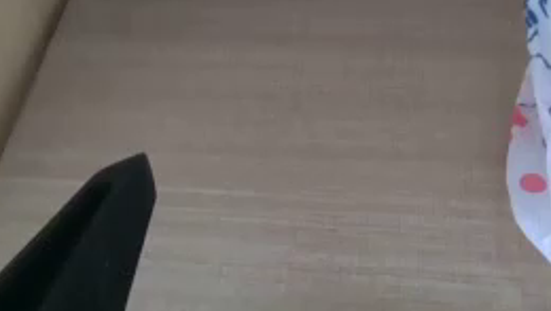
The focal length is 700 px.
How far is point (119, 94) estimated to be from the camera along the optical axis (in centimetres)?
51.5

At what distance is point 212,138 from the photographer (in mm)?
484

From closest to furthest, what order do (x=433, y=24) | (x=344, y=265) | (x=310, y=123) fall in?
(x=344, y=265) < (x=310, y=123) < (x=433, y=24)

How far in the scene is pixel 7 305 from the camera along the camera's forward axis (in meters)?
0.091

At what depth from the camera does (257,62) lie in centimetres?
52.5

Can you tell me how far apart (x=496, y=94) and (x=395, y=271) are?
0.536 ft

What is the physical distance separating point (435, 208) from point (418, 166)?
0.035 metres

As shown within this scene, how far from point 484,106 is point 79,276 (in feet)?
1.396

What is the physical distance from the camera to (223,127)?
48.9cm

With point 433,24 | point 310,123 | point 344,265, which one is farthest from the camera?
point 433,24

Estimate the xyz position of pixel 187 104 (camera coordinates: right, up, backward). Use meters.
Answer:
(-0.059, 0.034, -0.504)

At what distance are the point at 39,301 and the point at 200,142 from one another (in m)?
0.391

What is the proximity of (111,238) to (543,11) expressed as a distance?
0.400 m

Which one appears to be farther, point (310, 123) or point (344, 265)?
point (310, 123)

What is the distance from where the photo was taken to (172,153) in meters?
0.478

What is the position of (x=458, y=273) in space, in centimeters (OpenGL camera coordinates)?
(10.9, -7.1, -40.6)

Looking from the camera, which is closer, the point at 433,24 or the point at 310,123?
the point at 310,123

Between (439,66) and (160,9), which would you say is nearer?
(439,66)

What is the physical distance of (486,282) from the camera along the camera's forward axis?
401mm

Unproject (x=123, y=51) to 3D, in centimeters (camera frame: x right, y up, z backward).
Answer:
(-10.9, 7.5, -54.1)

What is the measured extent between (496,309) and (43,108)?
0.332 metres

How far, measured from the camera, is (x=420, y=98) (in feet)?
1.618

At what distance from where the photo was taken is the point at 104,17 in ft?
1.850
